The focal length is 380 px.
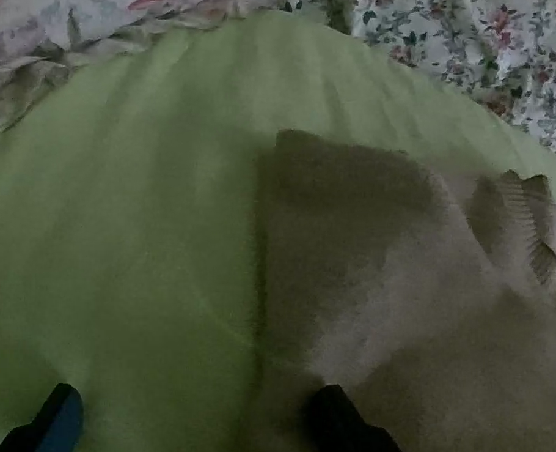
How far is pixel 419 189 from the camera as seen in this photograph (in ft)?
0.506

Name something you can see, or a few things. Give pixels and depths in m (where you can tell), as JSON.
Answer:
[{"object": "cream garment", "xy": [419, 307], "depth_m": 0.143}, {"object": "flowered quilt", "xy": [511, 2]}]

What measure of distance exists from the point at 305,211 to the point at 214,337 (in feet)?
0.212

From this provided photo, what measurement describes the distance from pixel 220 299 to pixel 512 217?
19.9cm

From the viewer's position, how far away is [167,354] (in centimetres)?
12.1

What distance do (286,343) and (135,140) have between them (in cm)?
13.2

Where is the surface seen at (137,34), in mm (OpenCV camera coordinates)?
(-97, -151, 249)

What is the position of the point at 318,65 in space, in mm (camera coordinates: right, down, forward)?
(36, -128, 281)

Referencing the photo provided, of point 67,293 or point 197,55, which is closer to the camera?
point 67,293

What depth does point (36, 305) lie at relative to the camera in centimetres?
11.8

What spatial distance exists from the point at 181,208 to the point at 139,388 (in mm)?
83

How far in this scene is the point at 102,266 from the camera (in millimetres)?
137

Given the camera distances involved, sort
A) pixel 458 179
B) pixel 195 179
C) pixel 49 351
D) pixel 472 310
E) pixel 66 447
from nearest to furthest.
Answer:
pixel 66 447 < pixel 49 351 < pixel 472 310 < pixel 195 179 < pixel 458 179

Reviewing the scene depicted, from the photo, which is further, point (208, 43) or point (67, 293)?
point (208, 43)

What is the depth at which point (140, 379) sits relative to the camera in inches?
4.43

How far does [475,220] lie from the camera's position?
0.215m

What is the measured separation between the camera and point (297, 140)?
182 millimetres

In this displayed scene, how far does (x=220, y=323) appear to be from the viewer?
0.136m
